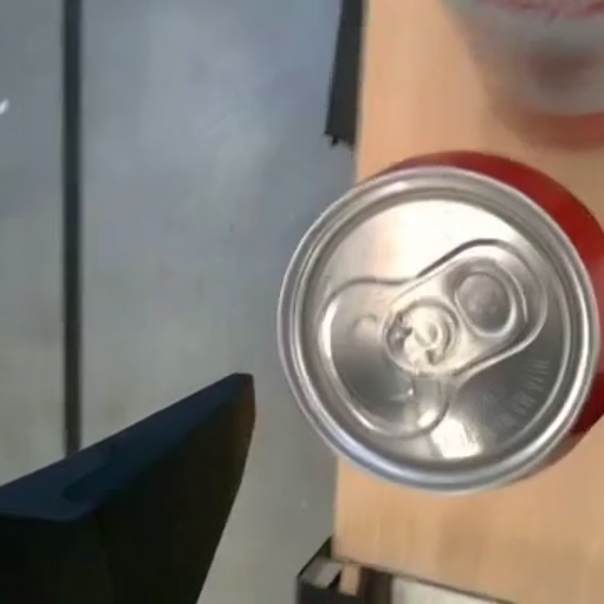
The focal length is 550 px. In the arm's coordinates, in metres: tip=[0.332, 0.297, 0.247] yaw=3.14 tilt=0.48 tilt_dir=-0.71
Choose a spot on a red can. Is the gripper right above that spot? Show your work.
Red can: pixel (452, 328)
Spot straight below the gripper: (430, 401)
Error right in the image ≈ 0.010 m
Error up in the image ≈ 0.016 m
Image right, in the arm's axes = (cos(yaw), sin(yaw)) = (cos(3.14), sin(3.14)) = (-1.000, 0.002)
Image up, in the arm's axes = (-sin(yaw), cos(yaw)) = (-0.002, -1.000)
Move = error right × image right + error up × image up = 0.010 × (-1.000, 0.002) + 0.016 × (-0.002, -1.000) = (-0.010, -0.016) m
Goal = tip + move = (0.332, 0.297) + (-0.010, -0.016) = (0.322, 0.281) m
Length of the move = √((-0.010)² + (-0.016)²) = 0.019 m
Lined up (within 0.02 m)? 0.019 < 0.02, so yes
